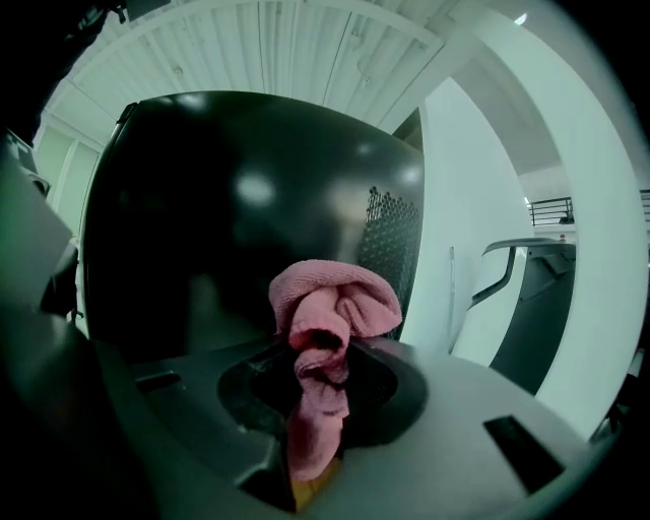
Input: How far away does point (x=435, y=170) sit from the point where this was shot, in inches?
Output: ~35.1 inches
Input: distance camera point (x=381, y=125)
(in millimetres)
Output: ~1386 millimetres
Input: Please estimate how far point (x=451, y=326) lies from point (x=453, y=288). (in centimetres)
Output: ~29.6 centimetres
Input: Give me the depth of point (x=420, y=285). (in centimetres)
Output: ~94.7 centimetres
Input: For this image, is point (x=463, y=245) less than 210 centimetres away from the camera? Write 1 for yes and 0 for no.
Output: 1
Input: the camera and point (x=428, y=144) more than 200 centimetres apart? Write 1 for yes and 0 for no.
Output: 0
